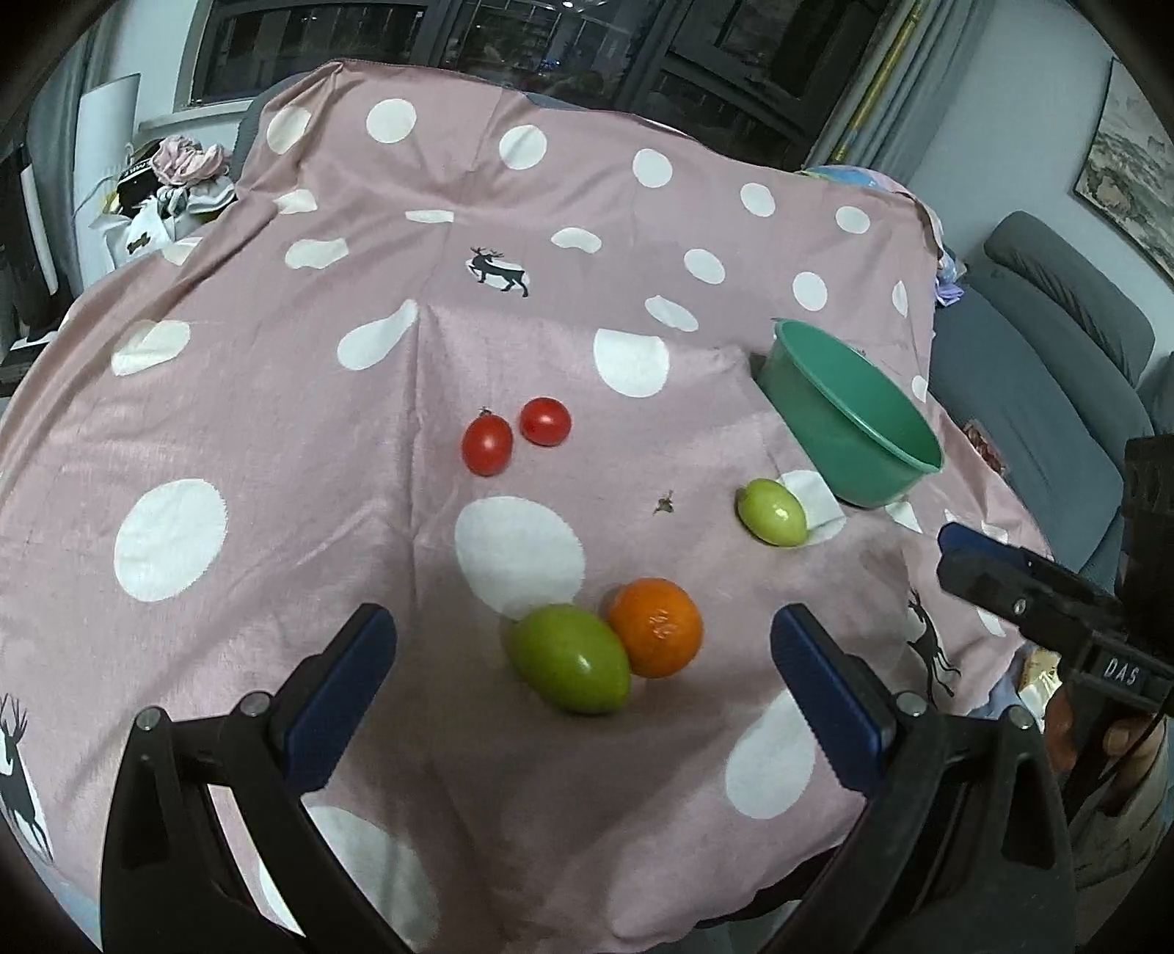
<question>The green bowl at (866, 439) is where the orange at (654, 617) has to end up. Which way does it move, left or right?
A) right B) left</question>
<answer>A</answer>
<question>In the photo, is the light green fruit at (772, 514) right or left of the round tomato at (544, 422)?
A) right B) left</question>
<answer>A</answer>
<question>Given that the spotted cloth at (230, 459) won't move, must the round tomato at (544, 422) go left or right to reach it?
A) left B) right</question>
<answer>A</answer>
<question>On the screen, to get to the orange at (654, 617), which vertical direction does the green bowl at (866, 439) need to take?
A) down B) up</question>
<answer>A</answer>
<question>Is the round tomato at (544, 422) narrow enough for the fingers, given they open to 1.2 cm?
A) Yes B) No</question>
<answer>B</answer>
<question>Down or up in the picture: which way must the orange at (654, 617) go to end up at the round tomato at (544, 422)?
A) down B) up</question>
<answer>B</answer>
